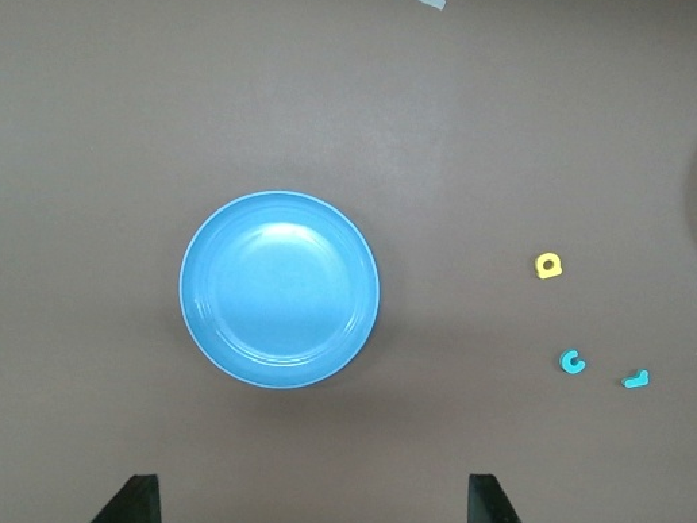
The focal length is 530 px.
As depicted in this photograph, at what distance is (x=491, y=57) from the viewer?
0.525 metres

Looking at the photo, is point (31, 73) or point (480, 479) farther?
point (31, 73)

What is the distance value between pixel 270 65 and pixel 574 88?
302 mm

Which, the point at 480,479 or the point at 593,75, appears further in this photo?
the point at 593,75

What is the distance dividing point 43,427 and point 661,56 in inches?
29.31

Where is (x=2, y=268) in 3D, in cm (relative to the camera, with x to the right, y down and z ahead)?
(-35.9, 0.7, 53.8)

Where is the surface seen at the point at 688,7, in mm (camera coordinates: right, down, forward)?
(333, -248, 522)

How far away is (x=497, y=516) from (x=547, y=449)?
0.493m

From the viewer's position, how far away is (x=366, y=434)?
0.553 metres

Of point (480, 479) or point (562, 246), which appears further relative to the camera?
point (562, 246)

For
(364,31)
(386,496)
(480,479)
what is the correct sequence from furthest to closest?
1. (386,496)
2. (364,31)
3. (480,479)

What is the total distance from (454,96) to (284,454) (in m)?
0.412

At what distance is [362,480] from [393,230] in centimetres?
27.2

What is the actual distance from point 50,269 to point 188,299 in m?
0.153

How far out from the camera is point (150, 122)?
528mm

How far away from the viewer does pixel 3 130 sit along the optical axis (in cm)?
52.7

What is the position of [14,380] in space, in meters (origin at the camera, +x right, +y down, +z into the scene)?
(-0.356, 0.127, 0.547)

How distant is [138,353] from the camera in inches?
21.49

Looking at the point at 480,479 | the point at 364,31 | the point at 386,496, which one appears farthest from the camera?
the point at 386,496

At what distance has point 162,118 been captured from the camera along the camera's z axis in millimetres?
528

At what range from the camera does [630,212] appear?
1.762 feet

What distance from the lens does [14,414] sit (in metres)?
0.550

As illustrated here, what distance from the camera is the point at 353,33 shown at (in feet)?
1.714
